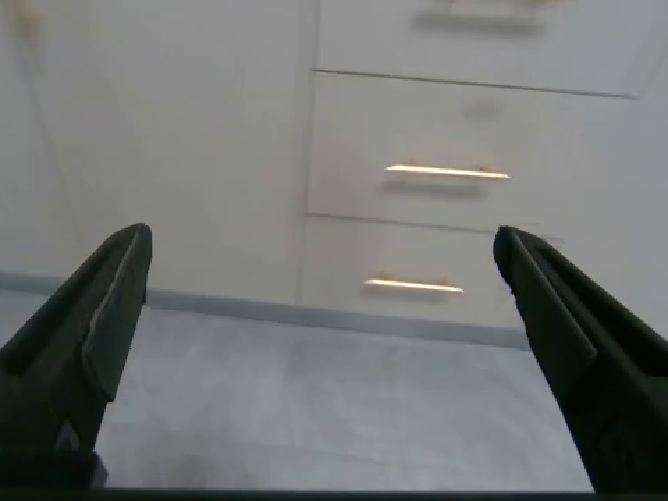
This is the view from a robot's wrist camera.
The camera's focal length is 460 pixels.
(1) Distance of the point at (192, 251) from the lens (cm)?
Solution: 83.5
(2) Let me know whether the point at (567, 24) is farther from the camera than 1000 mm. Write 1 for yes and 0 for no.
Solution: 0
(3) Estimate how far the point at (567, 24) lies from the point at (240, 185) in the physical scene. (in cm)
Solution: 49.6
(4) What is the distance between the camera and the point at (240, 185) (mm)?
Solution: 735
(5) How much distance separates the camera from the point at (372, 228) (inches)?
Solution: 31.3
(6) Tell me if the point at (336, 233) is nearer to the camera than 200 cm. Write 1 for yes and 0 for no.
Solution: 1
